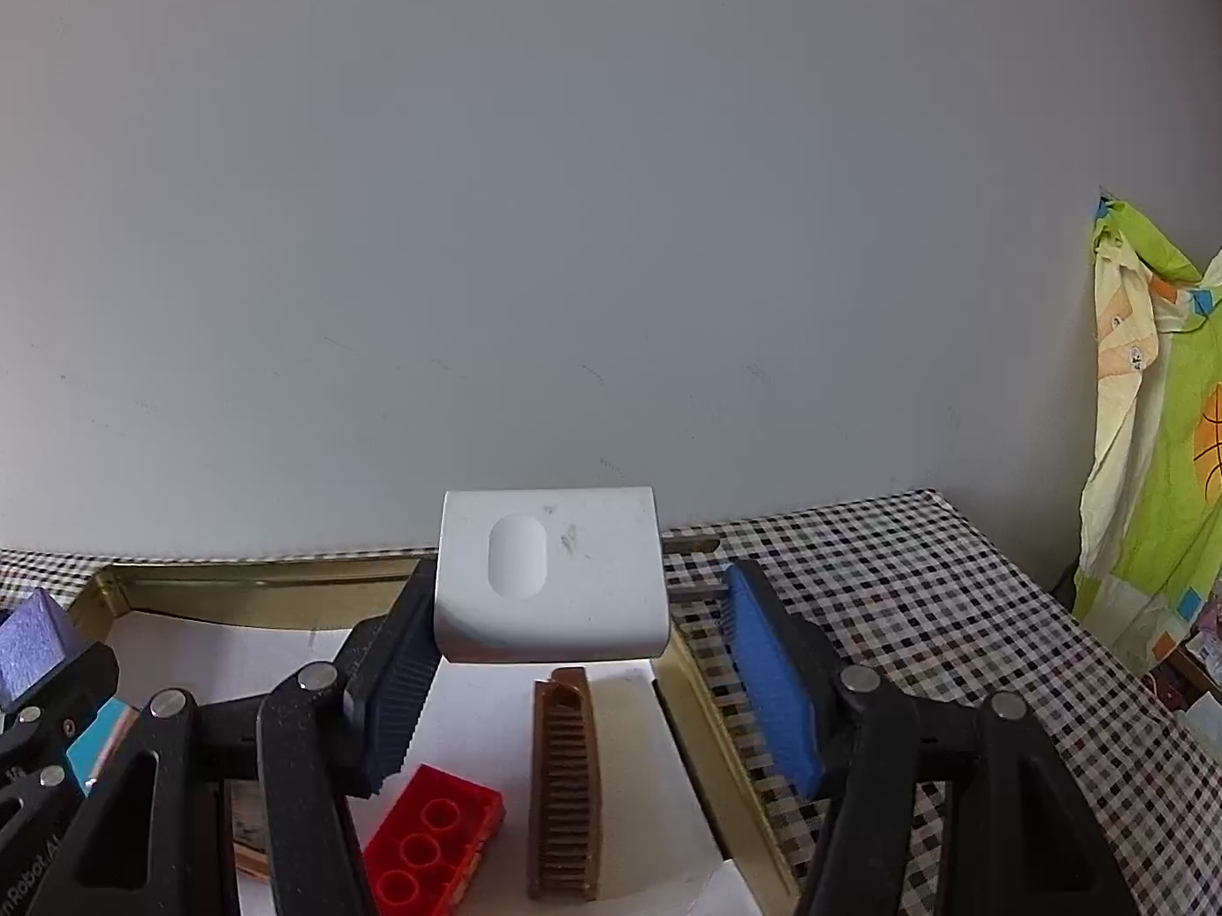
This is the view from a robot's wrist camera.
Is the white charger too big across to fit between gripper fingers set to 70 mm? (yes/no) no
In the picture, is the white charger further left or further right than the white paper liner? right
The comb stays where it is. Does the white paper liner need to be moved left or right to reach it? right
Which is it for the white charger to reach the white paper liner: farther from the camera, or closer to it? farther
In image coordinates, must the white charger move up or down to reach the comb? down
From where the camera sits, is the white charger closer or farther than the comb? closer
